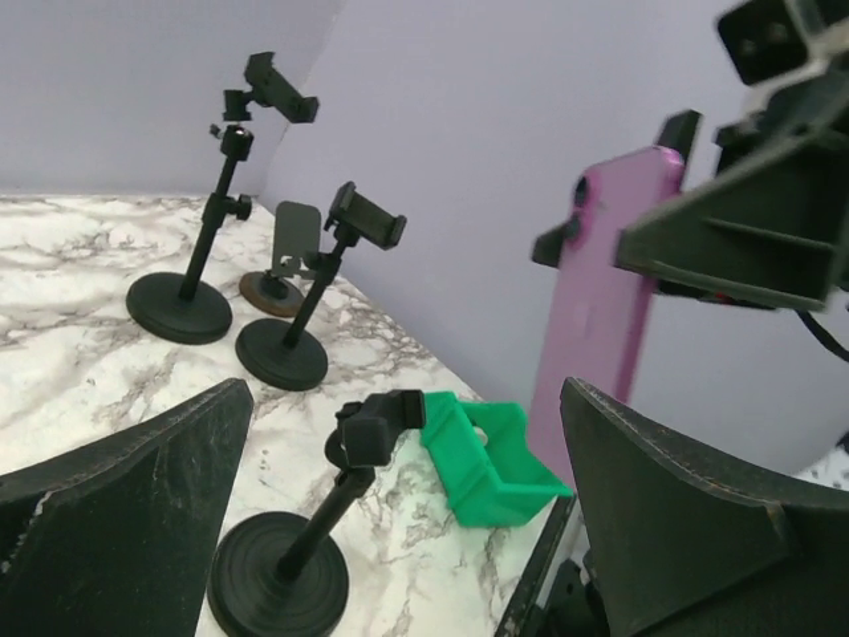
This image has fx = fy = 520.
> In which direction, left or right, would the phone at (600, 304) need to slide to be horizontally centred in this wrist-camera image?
left
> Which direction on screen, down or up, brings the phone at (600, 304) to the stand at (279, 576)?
down
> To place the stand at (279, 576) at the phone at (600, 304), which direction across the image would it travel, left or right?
right
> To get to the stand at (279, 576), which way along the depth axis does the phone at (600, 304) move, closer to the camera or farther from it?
farther
